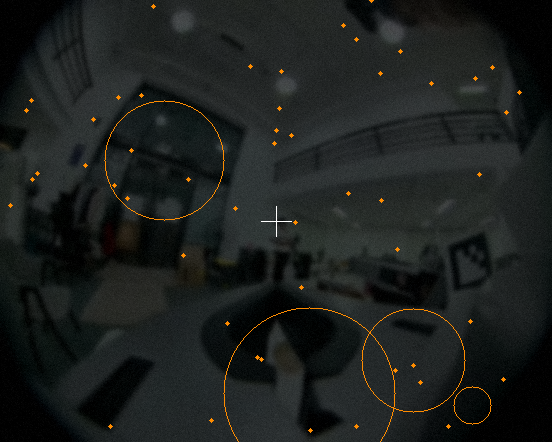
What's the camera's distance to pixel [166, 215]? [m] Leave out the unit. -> 2.93
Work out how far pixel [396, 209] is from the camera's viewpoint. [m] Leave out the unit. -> 4.02
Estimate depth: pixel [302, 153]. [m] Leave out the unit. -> 4.18
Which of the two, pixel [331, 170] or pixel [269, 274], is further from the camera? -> pixel [269, 274]
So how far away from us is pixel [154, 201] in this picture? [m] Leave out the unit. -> 2.71
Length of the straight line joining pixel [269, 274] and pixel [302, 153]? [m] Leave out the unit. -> 4.12
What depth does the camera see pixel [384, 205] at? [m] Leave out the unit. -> 3.95
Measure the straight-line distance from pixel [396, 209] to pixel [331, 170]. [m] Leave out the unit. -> 3.45
